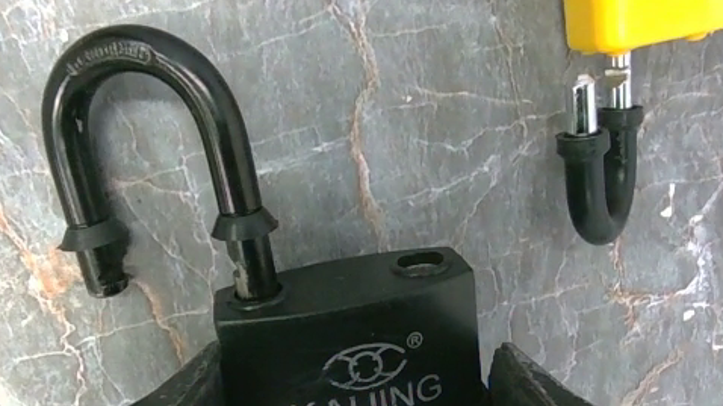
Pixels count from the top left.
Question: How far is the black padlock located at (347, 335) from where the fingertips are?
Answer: About 1.0in.

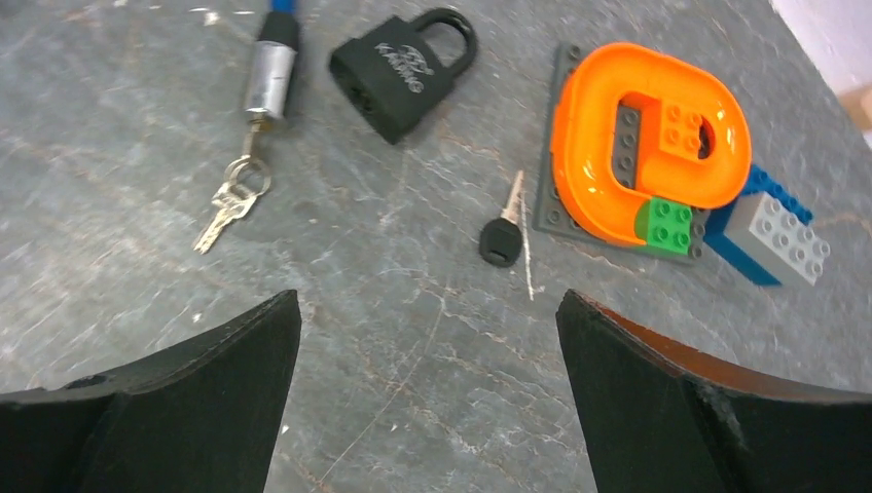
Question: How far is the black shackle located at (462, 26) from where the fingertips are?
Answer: About 7.5in.

